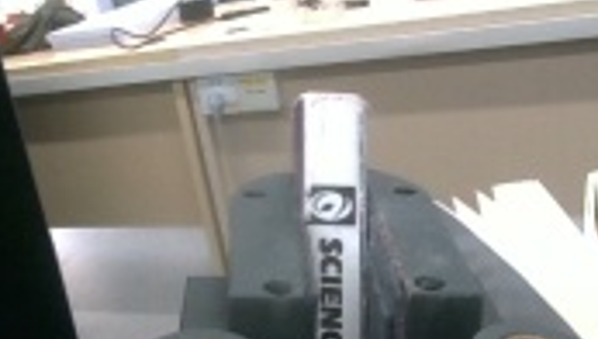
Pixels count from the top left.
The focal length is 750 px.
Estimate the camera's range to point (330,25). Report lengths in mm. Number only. 1459
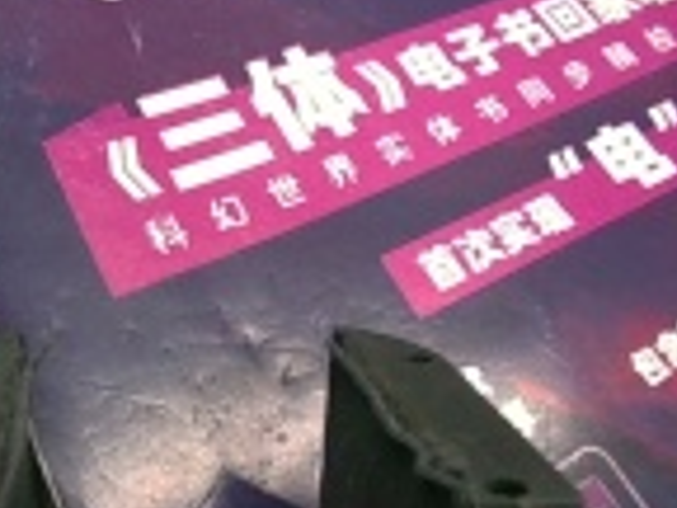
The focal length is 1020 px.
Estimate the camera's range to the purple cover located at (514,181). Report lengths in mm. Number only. 155
